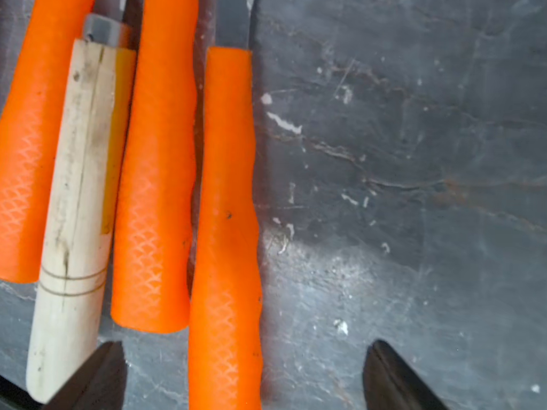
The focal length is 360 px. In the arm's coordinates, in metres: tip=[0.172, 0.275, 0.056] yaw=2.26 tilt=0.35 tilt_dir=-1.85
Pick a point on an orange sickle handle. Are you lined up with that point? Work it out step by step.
Orange sickle handle: pixel (157, 175)
Spot straight below the gripper: (274, 269)
Error right in the picture ≈ -0.040 m
Error up in the picture ≈ 0.038 m
Picture right, in the arm's axes = (cos(yaw), sin(yaw)) = (cos(2.26), sin(2.26)) = (-0.636, 0.772)
Picture up, in the arm's axes = (-sin(yaw), cos(yaw)) = (-0.772, -0.636)
Move = error right · picture right + error up · picture up = -0.040 · (-0.636, 0.772) + 0.038 · (-0.772, -0.636) = (-0.004, -0.055) m
Target = tip + move = (0.172, 0.275) + (-0.004, -0.055) = (0.168, 0.220) m
Length of the move = √((-0.004)² + (-0.055)²) = 0.055 m
Lined up (within 0.02 m)? 0.055 ≥ 0.02, so no
